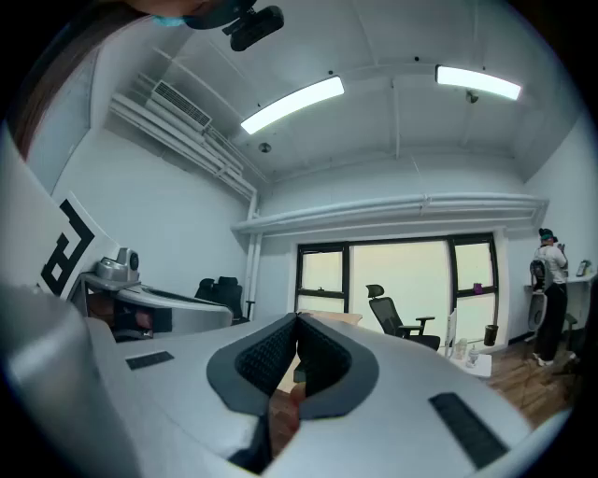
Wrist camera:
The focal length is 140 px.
Distance, the surface at [400, 232] to the surface at [334, 182]?
a: 1.29 m b: 8.61 m c: 2.43 m d: 4.57 m
Answer:
a
Is the surface at [403, 182] or is the surface at [204, 205] the farther one from the camera?
a: the surface at [403, 182] b: the surface at [204, 205]
Answer:
b
What distance separates the surface at [381, 147] from the surface at [204, 205]?
a: 2.11 m b: 3.06 m c: 1.45 m
Answer:
b
